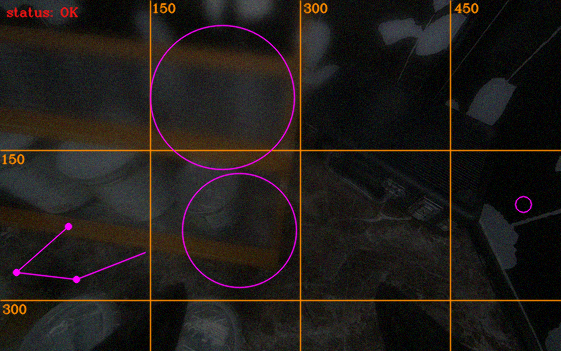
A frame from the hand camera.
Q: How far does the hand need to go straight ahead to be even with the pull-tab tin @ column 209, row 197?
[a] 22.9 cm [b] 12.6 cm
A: b
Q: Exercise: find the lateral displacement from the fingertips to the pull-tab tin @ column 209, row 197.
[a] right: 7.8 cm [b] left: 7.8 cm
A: b
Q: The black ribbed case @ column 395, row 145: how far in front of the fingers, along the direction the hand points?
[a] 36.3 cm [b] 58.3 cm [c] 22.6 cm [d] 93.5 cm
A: c
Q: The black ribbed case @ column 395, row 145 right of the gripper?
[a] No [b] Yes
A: b
